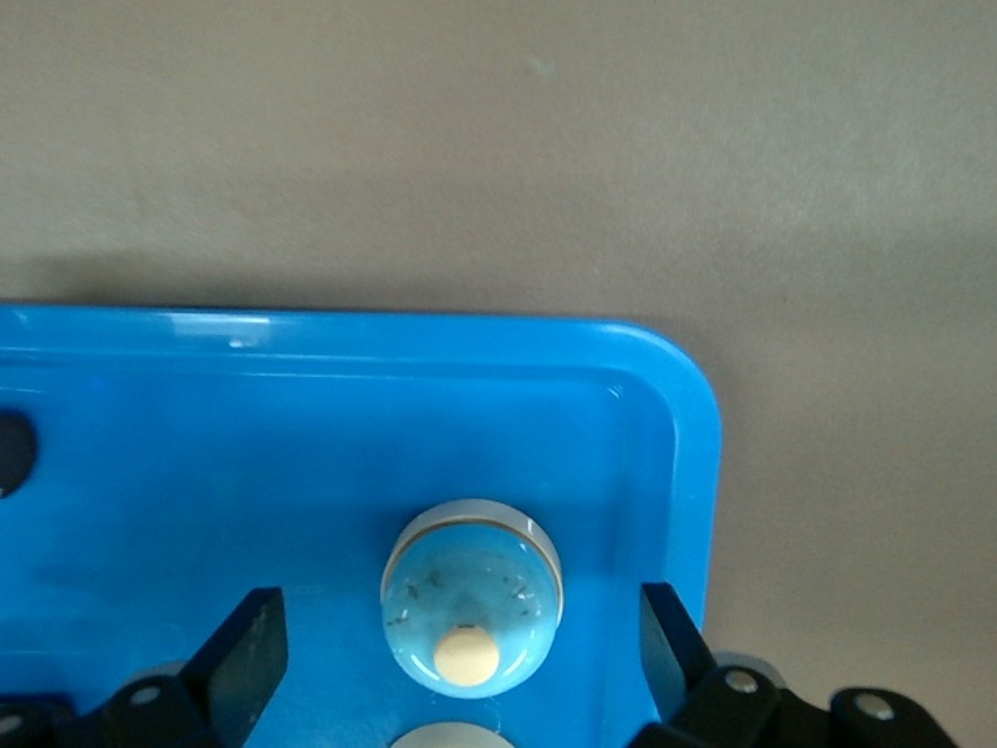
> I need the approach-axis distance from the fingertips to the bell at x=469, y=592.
Around 2.2 cm to go.
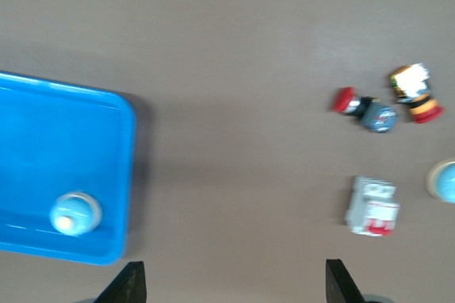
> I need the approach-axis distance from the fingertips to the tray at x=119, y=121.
Around 28.5 cm to go.
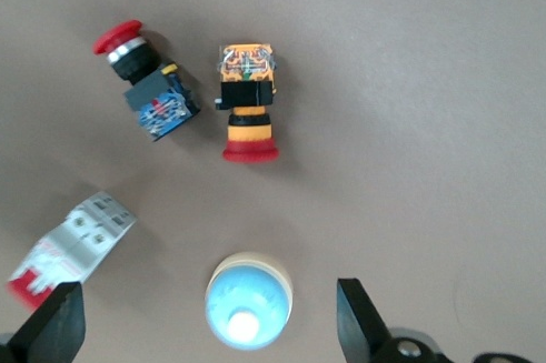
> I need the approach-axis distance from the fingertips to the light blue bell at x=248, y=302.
Around 12.0 cm to go.
